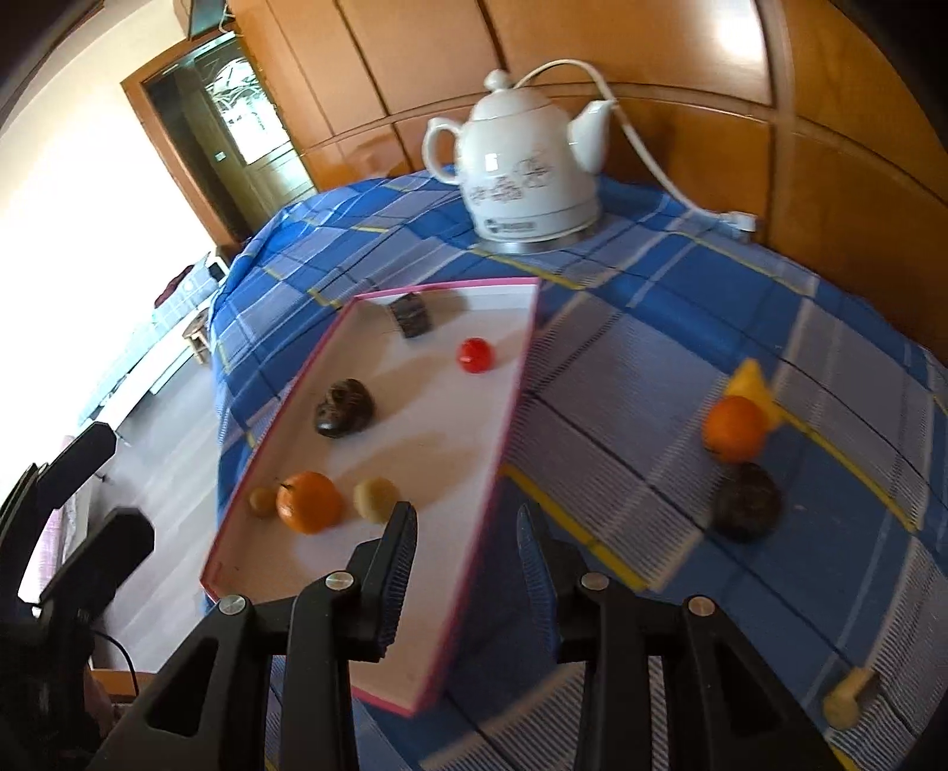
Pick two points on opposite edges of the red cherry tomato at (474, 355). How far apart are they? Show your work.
Actual span ≈ 2.5 cm
Endpoints: (457, 355), (493, 355)
Span in pixels = 493 - 457 = 36 px
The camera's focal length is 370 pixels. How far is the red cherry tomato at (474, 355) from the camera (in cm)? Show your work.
Distance from the camera = focal length * actual span / span in pixels = 370 * 2.5 / 36 = 25.7 cm
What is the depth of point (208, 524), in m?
1.02
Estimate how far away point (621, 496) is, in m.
0.18
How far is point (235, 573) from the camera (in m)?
0.22
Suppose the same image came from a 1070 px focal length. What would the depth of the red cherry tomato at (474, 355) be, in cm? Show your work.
Distance from the camera = focal length * actual span / span in pixels = 1070 * 2.5 / 36 = 74.3 cm
